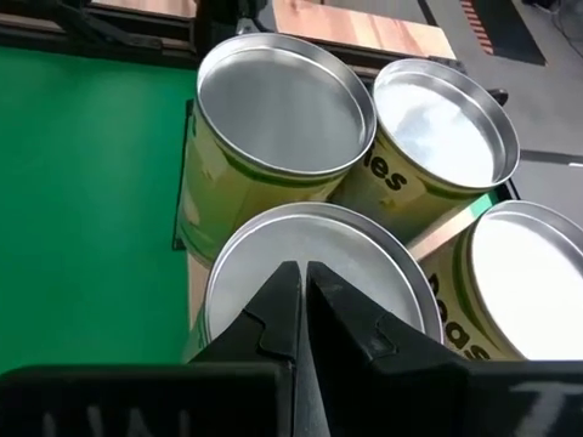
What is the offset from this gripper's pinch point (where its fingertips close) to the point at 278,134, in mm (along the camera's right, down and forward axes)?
(-10, -47, 25)

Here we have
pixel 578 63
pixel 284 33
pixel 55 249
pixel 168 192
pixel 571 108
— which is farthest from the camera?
pixel 578 63

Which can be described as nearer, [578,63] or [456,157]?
[456,157]

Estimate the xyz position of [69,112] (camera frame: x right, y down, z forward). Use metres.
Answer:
(-0.224, -0.108, 0.387)

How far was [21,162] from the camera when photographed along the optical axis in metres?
0.35

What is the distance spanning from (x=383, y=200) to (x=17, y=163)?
0.34 m

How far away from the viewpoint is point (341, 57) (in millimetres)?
546

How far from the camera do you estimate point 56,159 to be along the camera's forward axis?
0.36 m

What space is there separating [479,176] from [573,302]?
0.06 m

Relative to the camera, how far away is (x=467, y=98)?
17.6 centimetres

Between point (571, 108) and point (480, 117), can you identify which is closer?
point (480, 117)

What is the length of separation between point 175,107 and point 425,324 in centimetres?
38.8

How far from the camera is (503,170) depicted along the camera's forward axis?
16.1 cm

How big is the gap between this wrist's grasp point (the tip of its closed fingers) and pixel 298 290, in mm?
24

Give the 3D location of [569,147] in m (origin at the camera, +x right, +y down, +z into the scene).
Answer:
(1.455, -0.373, 2.121)

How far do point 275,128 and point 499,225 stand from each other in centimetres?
8.8

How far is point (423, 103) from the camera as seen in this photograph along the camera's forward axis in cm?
16.4

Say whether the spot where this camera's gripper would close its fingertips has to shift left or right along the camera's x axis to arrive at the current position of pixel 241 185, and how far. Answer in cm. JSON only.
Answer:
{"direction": "left", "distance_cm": 2.3}

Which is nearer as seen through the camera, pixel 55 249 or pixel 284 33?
pixel 55 249

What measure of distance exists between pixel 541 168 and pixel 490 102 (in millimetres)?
2125

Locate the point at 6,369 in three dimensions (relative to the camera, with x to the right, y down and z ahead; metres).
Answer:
(-0.205, 0.109, 0.272)

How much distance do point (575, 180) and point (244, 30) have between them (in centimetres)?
212.8

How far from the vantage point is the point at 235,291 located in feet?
0.35

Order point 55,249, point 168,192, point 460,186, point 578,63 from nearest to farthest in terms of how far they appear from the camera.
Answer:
point 460,186, point 55,249, point 168,192, point 578,63

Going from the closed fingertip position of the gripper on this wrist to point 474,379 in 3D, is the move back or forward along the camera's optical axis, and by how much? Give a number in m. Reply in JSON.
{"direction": "back", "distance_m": 0.074}

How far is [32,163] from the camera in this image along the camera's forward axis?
0.35 metres

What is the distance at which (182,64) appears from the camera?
17.89 inches
